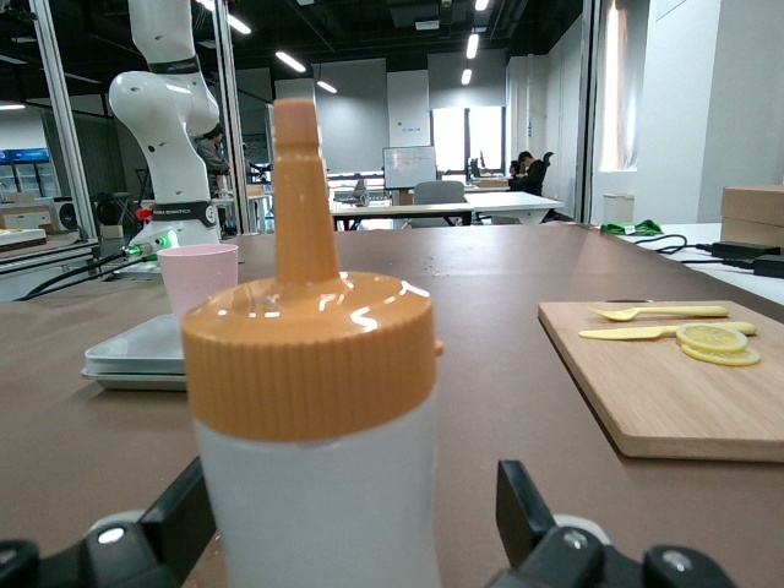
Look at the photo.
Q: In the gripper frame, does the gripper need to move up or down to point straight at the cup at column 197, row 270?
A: Move the gripper up.
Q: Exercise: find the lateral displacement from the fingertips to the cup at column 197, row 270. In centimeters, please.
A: 17.1 centimeters to the left, more or less.
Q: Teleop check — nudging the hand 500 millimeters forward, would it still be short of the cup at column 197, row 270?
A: No
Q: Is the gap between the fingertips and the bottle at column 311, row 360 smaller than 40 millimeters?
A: No
